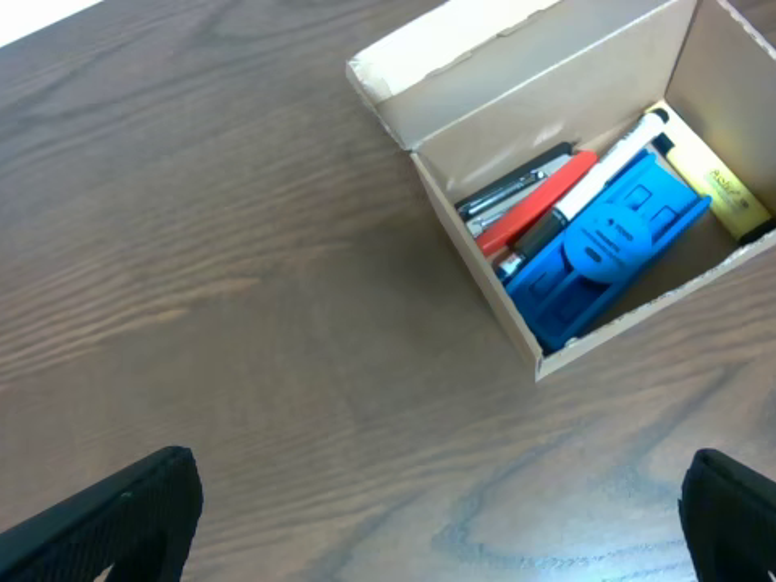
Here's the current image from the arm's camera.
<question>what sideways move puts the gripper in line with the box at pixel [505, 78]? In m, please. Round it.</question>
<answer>right: 0.04</answer>
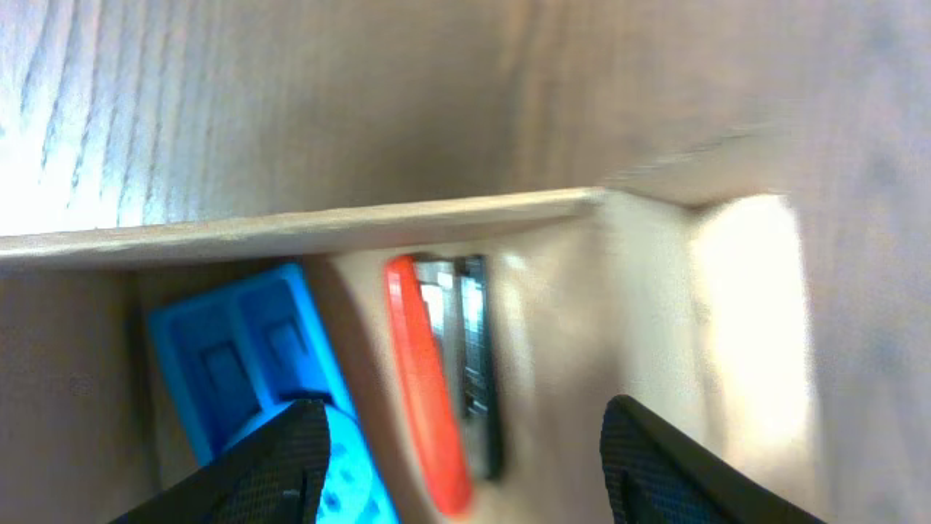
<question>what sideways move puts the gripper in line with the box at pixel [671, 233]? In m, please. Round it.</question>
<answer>right: 0.10</answer>
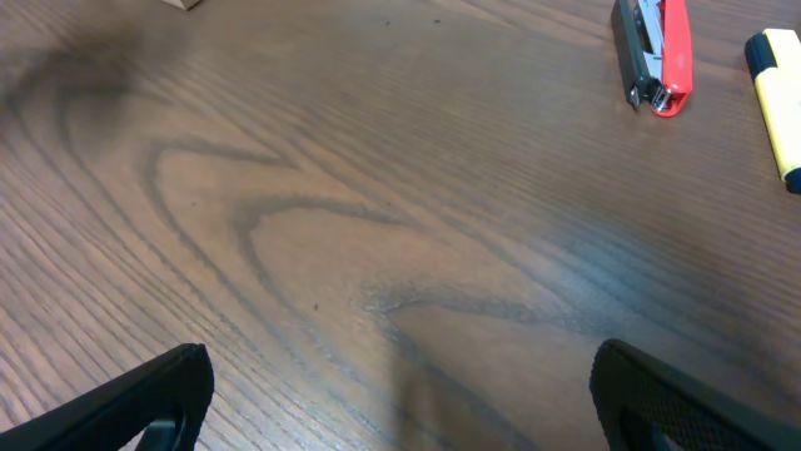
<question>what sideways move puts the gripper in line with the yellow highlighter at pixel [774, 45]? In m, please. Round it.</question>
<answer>right: 0.22</answer>
